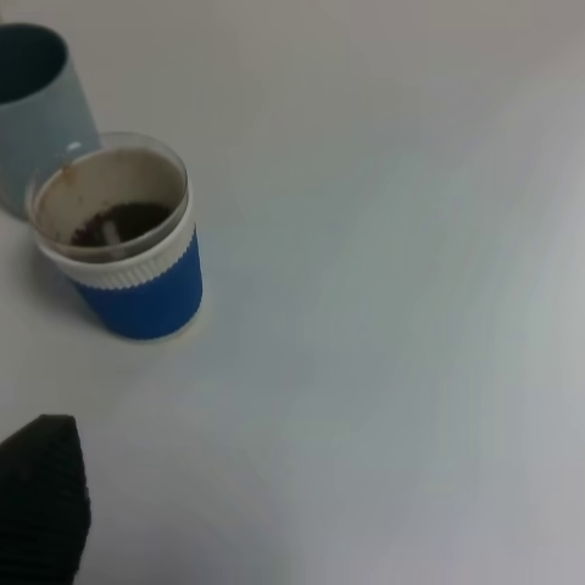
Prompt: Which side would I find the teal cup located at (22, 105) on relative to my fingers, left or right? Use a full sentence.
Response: For alignment with the teal cup located at (22, 105), the direction of travel is left.

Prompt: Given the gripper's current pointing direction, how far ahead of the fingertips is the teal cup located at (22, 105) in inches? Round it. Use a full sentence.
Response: In the pointing direction, the distance still to close between the jaws and the teal cup located at (22, 105) is 12 in.

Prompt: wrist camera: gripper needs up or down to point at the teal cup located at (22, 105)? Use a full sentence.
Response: Seen from the hand camera, aiming at the teal cup located at (22, 105) calls for a shift up.

